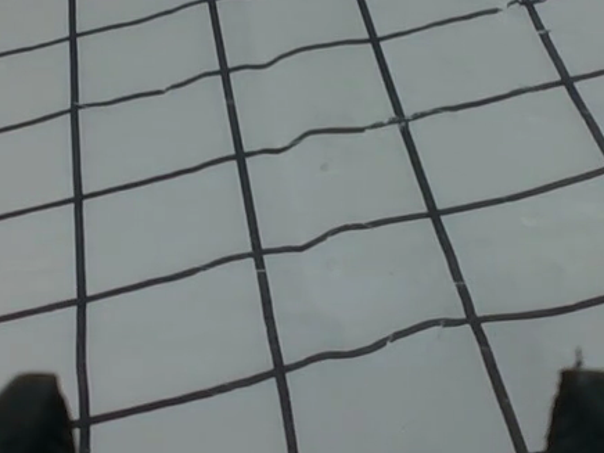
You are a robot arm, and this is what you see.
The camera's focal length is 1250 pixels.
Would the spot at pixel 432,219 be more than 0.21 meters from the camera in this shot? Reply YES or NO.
YES
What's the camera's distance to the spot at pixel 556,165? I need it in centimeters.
It's about 33 centimeters away.
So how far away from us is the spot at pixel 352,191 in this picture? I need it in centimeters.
Maybe 33 centimeters.
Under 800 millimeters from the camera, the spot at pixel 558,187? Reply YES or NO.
YES
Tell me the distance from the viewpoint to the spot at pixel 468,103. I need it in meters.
Depth: 0.35 meters.
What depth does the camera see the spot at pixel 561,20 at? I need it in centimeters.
Approximately 37 centimeters.
